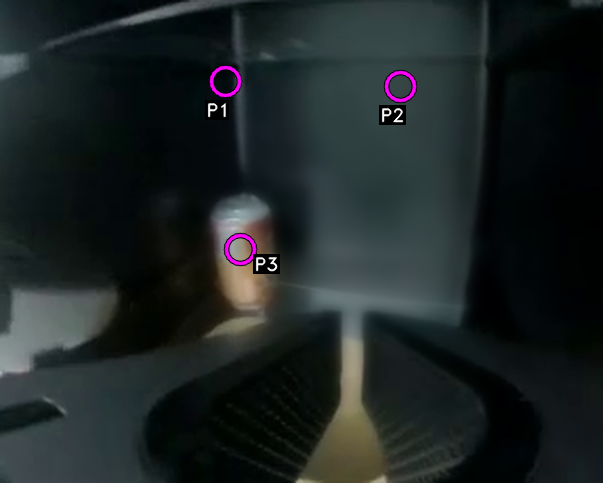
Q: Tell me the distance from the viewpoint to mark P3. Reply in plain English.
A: It's about 0.325 meters away.
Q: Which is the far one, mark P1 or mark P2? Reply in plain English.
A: Mark P1 is further.
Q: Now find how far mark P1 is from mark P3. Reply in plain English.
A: Roughly 0.191 meters.
